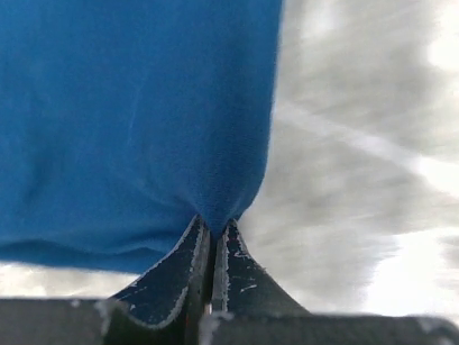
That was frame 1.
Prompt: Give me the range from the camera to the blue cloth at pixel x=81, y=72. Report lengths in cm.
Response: 22.2

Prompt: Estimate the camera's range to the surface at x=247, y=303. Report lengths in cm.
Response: 7.8

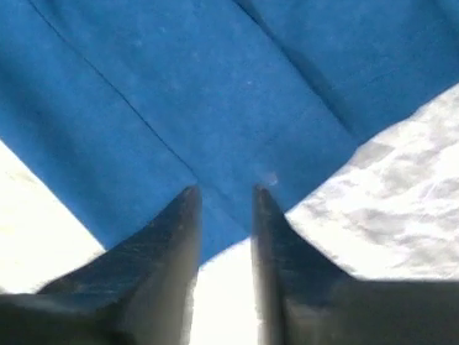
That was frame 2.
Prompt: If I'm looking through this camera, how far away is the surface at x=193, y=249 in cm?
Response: 15.1

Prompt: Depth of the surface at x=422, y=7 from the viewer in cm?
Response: 16.8

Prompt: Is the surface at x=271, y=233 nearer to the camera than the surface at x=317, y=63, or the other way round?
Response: surface at x=271, y=233

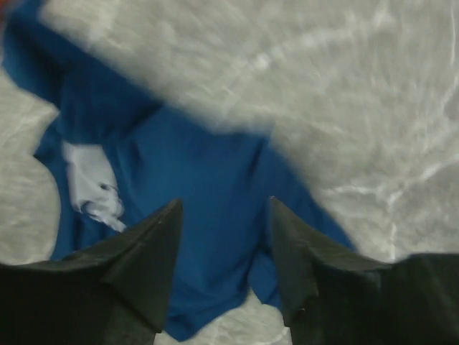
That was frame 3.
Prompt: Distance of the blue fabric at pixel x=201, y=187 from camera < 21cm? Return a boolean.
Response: false

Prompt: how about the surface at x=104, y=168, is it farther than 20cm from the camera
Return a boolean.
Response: true

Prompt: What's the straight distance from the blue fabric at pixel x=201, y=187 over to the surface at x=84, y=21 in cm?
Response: 35.3

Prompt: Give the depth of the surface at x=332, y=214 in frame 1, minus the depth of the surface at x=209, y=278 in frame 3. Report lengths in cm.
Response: -9.8

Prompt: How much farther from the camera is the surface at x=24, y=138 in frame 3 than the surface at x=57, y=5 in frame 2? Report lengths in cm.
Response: 28.1

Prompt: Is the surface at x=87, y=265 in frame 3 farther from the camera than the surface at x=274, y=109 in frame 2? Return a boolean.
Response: false

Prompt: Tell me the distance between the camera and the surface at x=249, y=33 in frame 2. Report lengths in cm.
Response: 17.8

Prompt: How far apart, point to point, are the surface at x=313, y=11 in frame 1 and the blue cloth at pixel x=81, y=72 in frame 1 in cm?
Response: 11.9

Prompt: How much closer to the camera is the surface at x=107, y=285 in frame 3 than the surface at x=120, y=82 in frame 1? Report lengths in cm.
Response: 15.4

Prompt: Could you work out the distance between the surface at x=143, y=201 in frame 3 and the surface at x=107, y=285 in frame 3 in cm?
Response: 28.3

